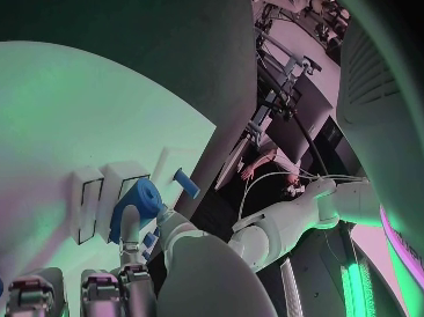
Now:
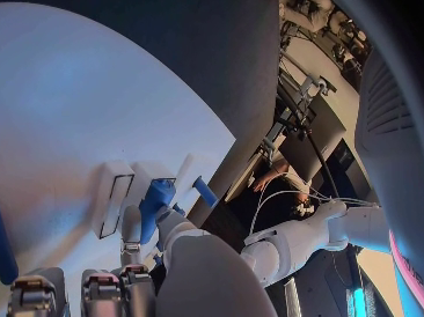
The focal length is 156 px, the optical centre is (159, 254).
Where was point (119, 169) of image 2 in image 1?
[88, 175]
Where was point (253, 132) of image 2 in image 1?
[235, 117]
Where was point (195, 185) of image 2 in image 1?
[175, 178]
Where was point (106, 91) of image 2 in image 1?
[64, 103]
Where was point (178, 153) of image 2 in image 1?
[153, 148]
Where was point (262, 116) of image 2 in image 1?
[243, 100]
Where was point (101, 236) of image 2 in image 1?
[80, 242]
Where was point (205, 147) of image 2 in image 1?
[182, 139]
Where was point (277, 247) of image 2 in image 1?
[266, 230]
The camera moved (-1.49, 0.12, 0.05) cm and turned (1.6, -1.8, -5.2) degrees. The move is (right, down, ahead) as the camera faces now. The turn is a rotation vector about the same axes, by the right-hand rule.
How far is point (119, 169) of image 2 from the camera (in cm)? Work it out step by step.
Match in image 1: (88, 175)
Lens distortion: too large to triangulate
Depth ~ 10.0 cm
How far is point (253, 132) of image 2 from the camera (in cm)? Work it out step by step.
Match in image 1: (235, 117)
Lens distortion: too large to triangulate
Depth ~ 32.9 cm
